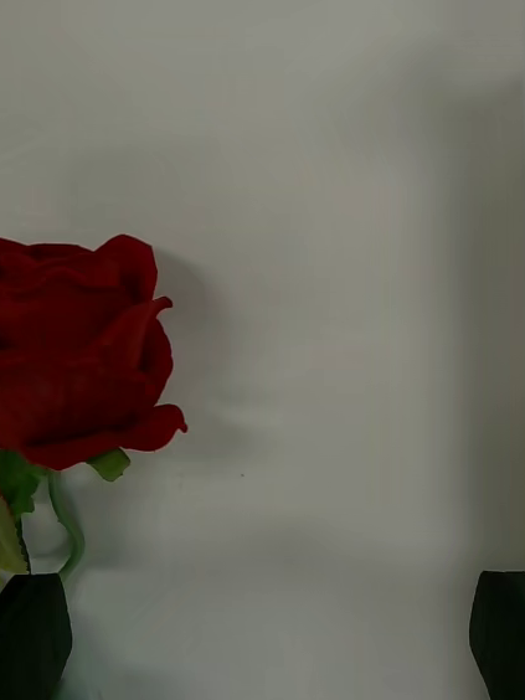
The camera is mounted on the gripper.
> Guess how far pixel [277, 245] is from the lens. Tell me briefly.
Looks like 17.1 cm.
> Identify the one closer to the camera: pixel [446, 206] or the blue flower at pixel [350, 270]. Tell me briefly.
I can't find the blue flower in this picture.
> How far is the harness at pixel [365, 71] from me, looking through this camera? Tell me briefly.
No harness in view, so I can't say.
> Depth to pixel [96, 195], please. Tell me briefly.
That's 17.4 cm.
